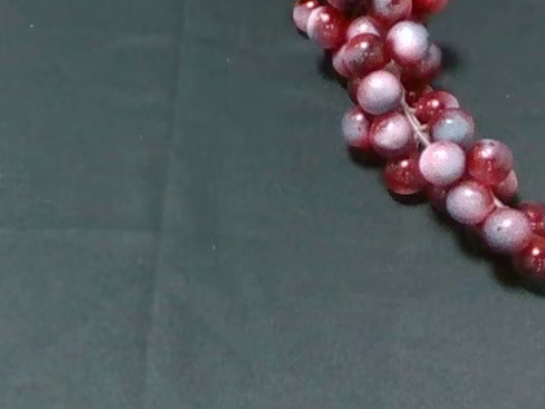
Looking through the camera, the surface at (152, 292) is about 39.4 cm away.
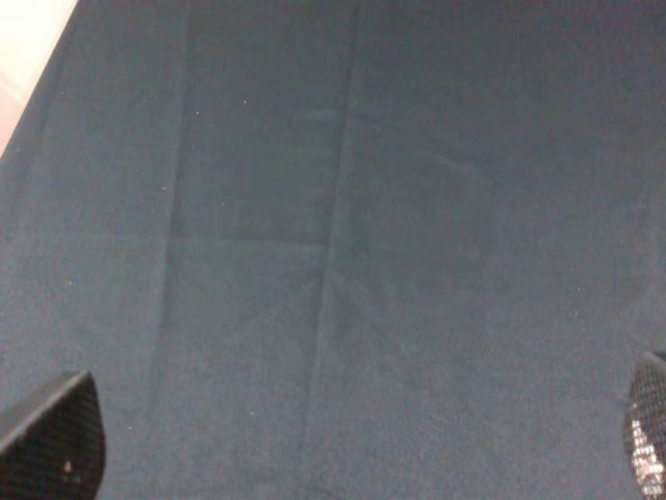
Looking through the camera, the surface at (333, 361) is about 37.2 cm away.
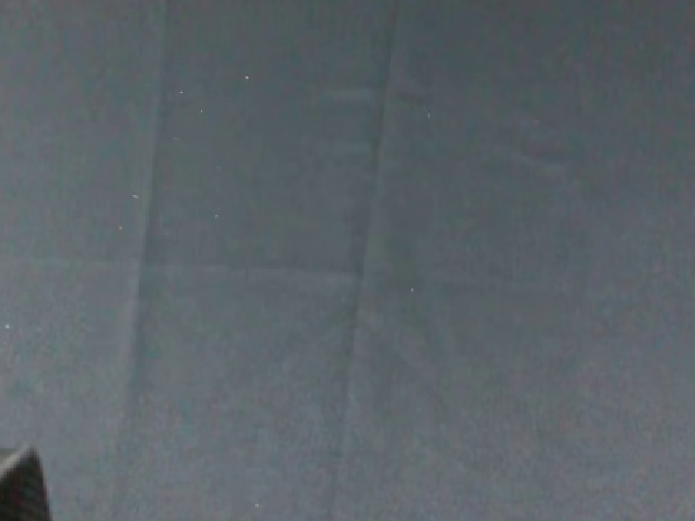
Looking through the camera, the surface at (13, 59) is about 48.3 cm away.
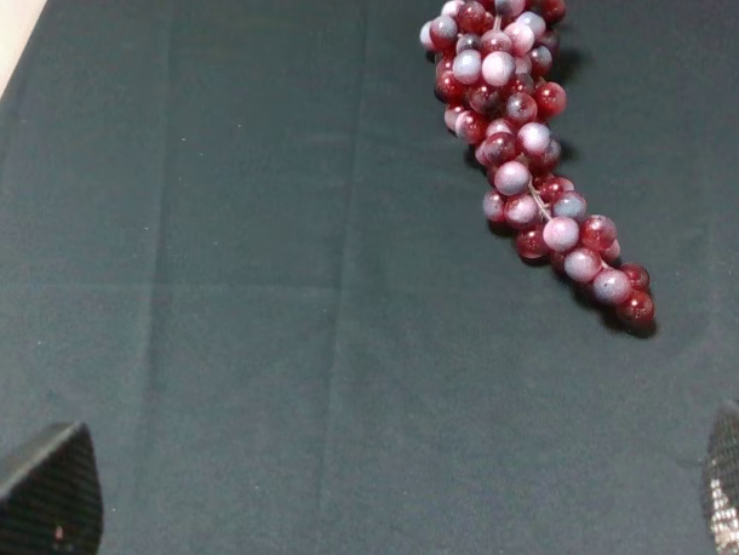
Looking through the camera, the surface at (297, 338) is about 39.6 cm away.
